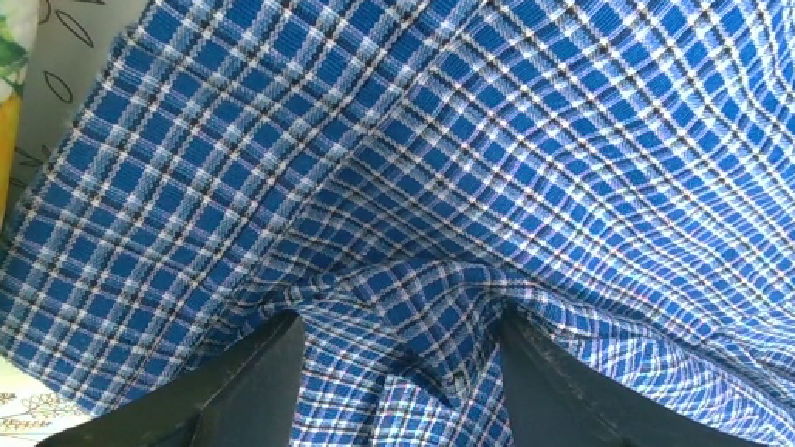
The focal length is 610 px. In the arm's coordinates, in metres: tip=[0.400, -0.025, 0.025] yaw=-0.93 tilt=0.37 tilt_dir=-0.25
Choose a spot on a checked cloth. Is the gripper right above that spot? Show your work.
Checked cloth: pixel (401, 109)
Spot straight below the gripper: (398, 328)
Offset right in the picture ≈ 0.001 m
Offset up in the picture ≈ 0.057 m
Picture right, in the arm's axes = (cos(yaw), sin(yaw)) = (cos(-0.93), sin(-0.93)) = (0.598, -0.802)
Picture up, in the arm's axes = (-sin(yaw), cos(yaw)) = (0.802, 0.598)
Move = offset right × picture right + offset up × picture up = 0.001 × (0.598, -0.802) + 0.057 × (0.802, 0.598) = (0.046, 0.033) m
New position = tip + move = (0.400, -0.025) + (0.046, 0.033) = (0.446, 0.008) m
Length of the move = √(0.046² + 0.033²) = 0.057 m
Lined up (within 0.02 m)? 0.057 ≥ 0.02, so no
